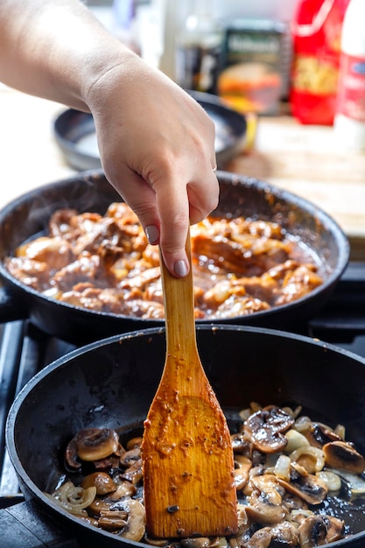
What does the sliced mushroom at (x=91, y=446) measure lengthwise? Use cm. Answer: roughly 4.1 cm
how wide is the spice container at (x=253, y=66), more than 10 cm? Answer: no
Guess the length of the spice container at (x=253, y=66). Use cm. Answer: roughly 12.1 cm
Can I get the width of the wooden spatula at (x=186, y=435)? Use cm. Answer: roughly 5.6 cm
